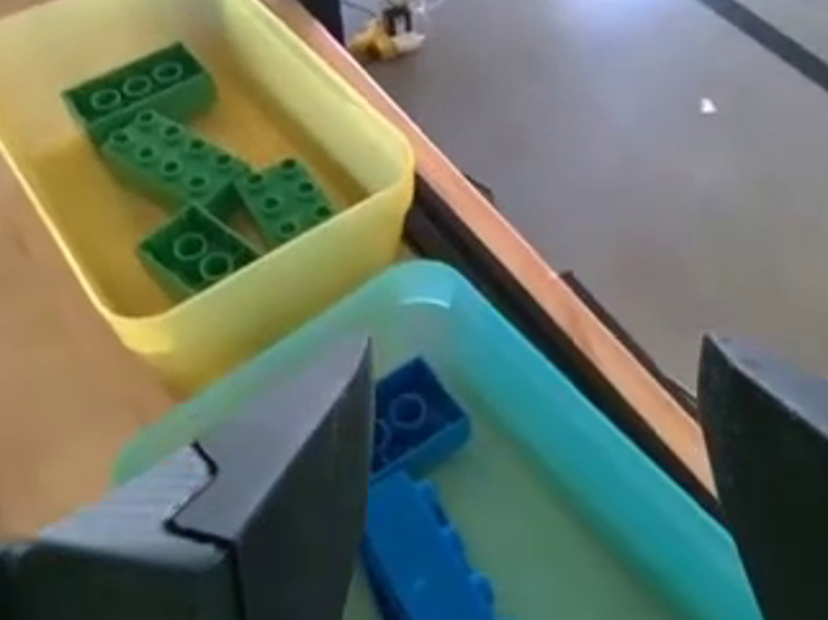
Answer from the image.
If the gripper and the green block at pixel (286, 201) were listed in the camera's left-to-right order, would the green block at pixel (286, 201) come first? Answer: Yes
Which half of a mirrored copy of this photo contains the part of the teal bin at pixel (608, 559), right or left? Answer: Left
